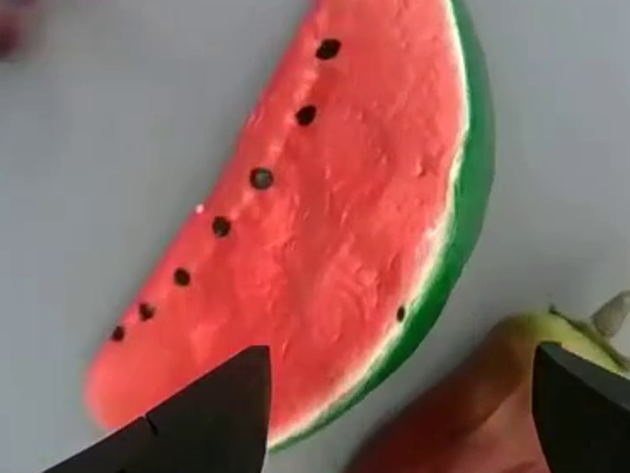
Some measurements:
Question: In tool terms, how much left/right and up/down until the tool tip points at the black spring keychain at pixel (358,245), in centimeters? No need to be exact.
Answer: I don't see a black spring keychain.

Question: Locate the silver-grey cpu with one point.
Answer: I can't spot any silver-grey cpu.

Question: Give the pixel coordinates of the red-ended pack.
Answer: The camera can't see the red-ended pack from here.

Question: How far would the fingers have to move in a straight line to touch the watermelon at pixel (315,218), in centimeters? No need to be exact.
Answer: 4 centimeters.

